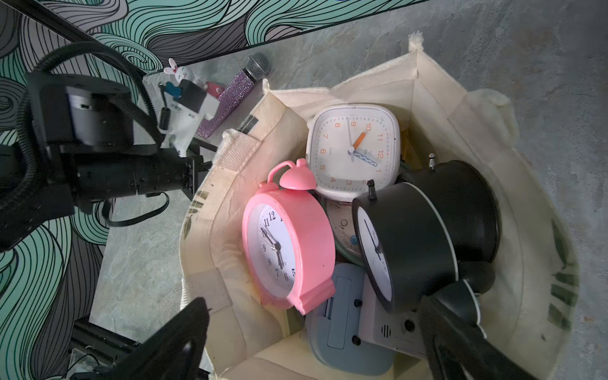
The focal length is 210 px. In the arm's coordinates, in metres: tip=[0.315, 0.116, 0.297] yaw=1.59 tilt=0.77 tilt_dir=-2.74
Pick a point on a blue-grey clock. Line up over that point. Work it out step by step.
Blue-grey clock: at (342, 313)
Spot straight below the gripper: (354, 273)
Gap right in the image ≈ -0.013 m
Gap up in the image ≈ -0.035 m
Image right, in the arm's axes = (cos(yaw), sin(yaw)) = (cos(1.59), sin(1.59)) = (-0.019, 1.000)
Image up, in the arm's axes = (-sin(yaw), cos(yaw)) = (-1.000, -0.019)
Move = gap right * image right + gap up * image up = -0.013 * (-0.019, 1.000) + (-0.035) * (-1.000, -0.019) = (0.035, -0.012) m
Target = tip + move = (0.315, 0.116) + (0.035, -0.012) = (0.350, 0.104) m
Length of the move = sqrt(0.035^2 + (-0.012)^2) = 0.037 m
Lined up to begin with (within 0.02 m)? 0.037 >= 0.02, so no
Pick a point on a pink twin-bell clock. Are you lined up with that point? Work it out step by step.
Pink twin-bell clock: at (296, 243)
Spot straight below the gripper: (354, 273)
Gap right in the image ≈ -0.035 m
Gap up in the image ≈ 0.027 m
Image right, in the arm's axes = (cos(yaw), sin(yaw)) = (cos(1.59), sin(1.59)) = (-0.019, 1.000)
Image up, in the arm's axes = (-sin(yaw), cos(yaw)) = (-1.000, -0.019)
Move = gap right * image right + gap up * image up = -0.035 * (-0.019, 1.000) + 0.027 * (-1.000, -0.019) = (-0.026, -0.036) m
Target = tip + move = (0.315, 0.116) + (-0.026, -0.036) = (0.289, 0.080) m
Length of the move = sqrt((-0.026)^2 + (-0.036)^2) = 0.044 m
Lined up (within 0.02 m)? 0.044 >= 0.02, so no
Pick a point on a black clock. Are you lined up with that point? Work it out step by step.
Black clock: at (411, 237)
Spot straight below the gripper: (354, 273)
Gap right in the image ≈ 0.048 m
Gap up in the image ≈ 0.031 m
Image right, in the arm's axes = (cos(yaw), sin(yaw)) = (cos(1.59), sin(1.59)) = (-0.019, 1.000)
Image up, in the arm's axes = (-sin(yaw), cos(yaw)) = (-1.000, -0.019)
Move = gap right * image right + gap up * image up = 0.048 * (-0.019, 1.000) + 0.031 * (-1.000, -0.019) = (-0.032, 0.047) m
Target = tip + move = (0.315, 0.116) + (-0.032, 0.047) = (0.283, 0.163) m
Length of the move = sqrt((-0.032)^2 + 0.047^2) = 0.057 m
Lined up (within 0.02 m)? 0.057 >= 0.02, so no
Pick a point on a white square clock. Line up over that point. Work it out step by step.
White square clock: at (353, 148)
Spot straight below the gripper: (354, 273)
Gap right in the image ≈ 0.008 m
Gap up in the image ≈ 0.113 m
Image right, in the arm's axes = (cos(yaw), sin(yaw)) = (cos(1.59), sin(1.59)) = (-0.019, 1.000)
Image up, in the arm's axes = (-sin(yaw), cos(yaw)) = (-1.000, -0.019)
Move = gap right * image right + gap up * image up = 0.008 * (-0.019, 1.000) + 0.113 * (-1.000, -0.019) = (-0.113, 0.006) m
Target = tip + move = (0.315, 0.116) + (-0.113, 0.006) = (0.202, 0.122) m
Length of the move = sqrt((-0.113)^2 + 0.006^2) = 0.113 m
Lined up to begin with (within 0.02 m)? 0.113 >= 0.02, so no
